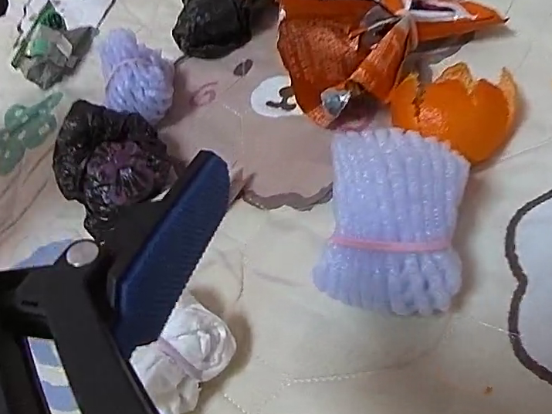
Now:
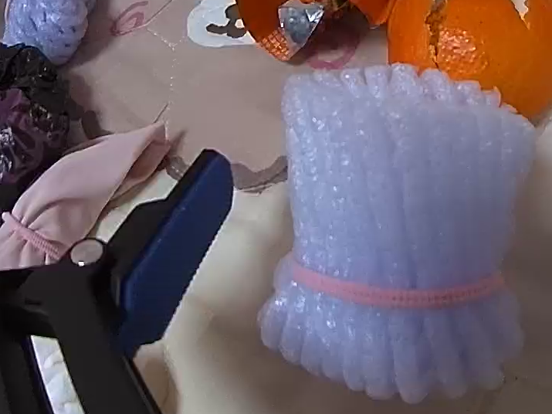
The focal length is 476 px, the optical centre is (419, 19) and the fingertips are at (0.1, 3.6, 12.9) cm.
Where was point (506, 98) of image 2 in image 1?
[456, 147]
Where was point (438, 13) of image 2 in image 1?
[421, 97]
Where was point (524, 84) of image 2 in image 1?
[472, 139]
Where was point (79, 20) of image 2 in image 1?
[168, 95]
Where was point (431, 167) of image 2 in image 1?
[407, 177]
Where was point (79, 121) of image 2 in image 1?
[172, 166]
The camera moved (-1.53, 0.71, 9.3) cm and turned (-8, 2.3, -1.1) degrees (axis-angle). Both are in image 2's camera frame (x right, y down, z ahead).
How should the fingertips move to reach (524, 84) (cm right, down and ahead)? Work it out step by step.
Match in image 1: (472, 139)
Lens distortion: small
With the camera's turn undone = (472, 139) rotated by (8, -2.3, 1.1) degrees = (450, 71)
Shift in x = 450 − 524 = -74 px
Pixels from centre = 450 − 419 = 31 px
Depth = (focal length × move right − pixels from centre × move ahead) / shift = (476 × (-1.53) − 31 × 9.3) / (-74) = (-728.28 − 288.3) / (-74) = -1016.58 / (-74) = 13.7 cm
Right of the camera = (x − centre x) × depth / focal length = (524 − 419) × 13.7 / 476 = 3.0 cm
Down from the camera = (y − centre y) × depth / focal length = (84 − 19) × 13.7 / 476 = 1.9 cm
From the fingertips = (right, down, depth) − fingertips = (3.0, 1.9, 13.7) − (0.1, 3.6, 12.9) = (2.9, -1.7, 0.8) cm
Between the fingers? maybe
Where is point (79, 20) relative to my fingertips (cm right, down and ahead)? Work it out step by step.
Match in image 1: (168, 95)
Lens distortion: too large to triangulate
Depth ≈ 18.4 cm
Right of the camera ≈ -16.2 cm
Down from the camera ≈ 0.1 cm
From the fingertips = (right, down, depth) − fingertips = (-16.2, 0.1, 18.4) − (0.1, 3.6, 12.9) = (-16.3, -3.5, 5.5) cm
Between the fingers? no
